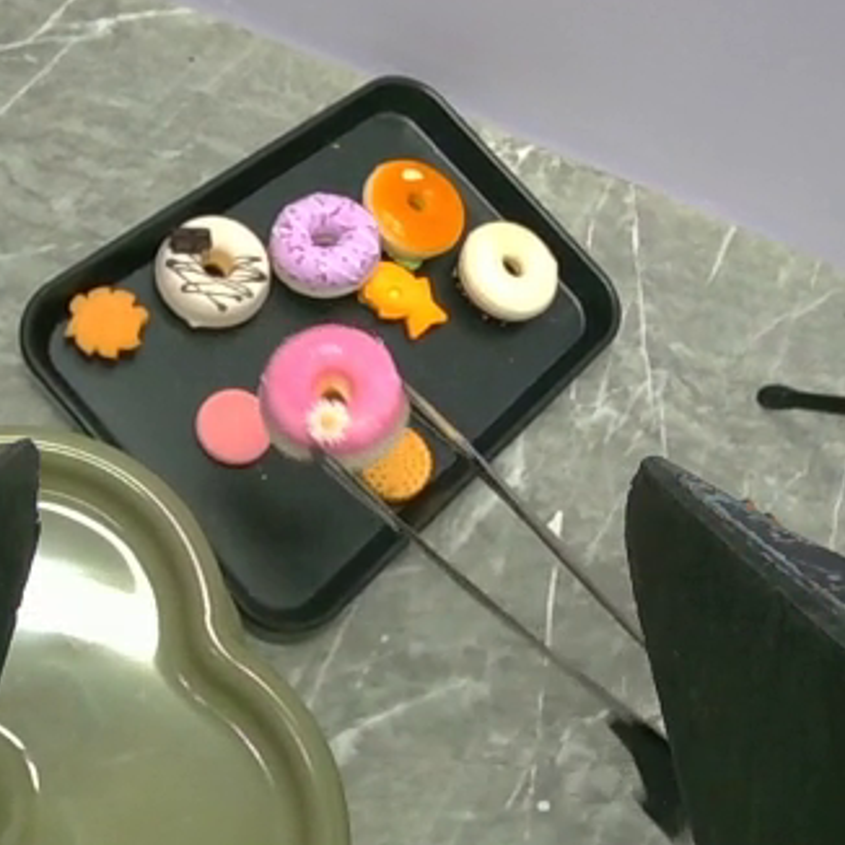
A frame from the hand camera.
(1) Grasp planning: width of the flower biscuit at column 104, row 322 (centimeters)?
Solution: 4
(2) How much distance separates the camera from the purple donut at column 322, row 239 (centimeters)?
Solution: 62
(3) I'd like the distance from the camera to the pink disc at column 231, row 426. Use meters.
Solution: 0.58
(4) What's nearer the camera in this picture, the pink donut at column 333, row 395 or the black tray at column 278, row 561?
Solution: pink donut
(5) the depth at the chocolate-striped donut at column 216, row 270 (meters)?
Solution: 0.60
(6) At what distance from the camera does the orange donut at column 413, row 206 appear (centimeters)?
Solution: 66
